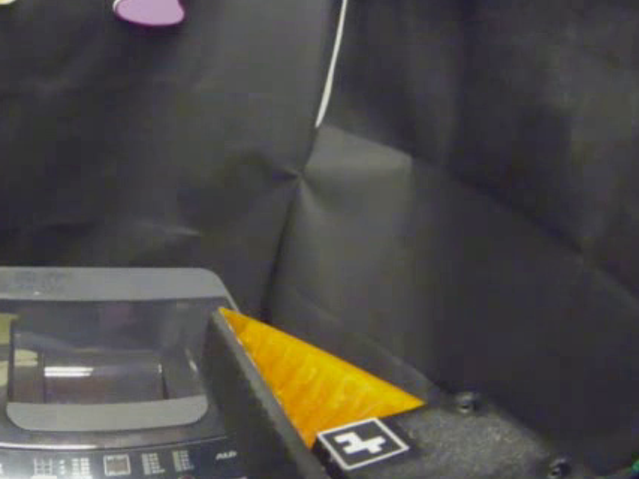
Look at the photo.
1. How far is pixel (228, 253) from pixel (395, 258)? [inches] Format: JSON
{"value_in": 14.0}
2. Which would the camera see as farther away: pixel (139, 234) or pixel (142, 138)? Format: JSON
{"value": "pixel (139, 234)"}
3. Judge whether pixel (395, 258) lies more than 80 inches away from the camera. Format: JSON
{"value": false}
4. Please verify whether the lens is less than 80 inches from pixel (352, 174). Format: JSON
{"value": true}
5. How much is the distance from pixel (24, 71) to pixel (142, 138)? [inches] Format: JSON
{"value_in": 10.1}
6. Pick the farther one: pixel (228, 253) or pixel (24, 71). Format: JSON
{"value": "pixel (228, 253)"}
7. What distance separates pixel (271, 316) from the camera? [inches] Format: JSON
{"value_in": 42.9}
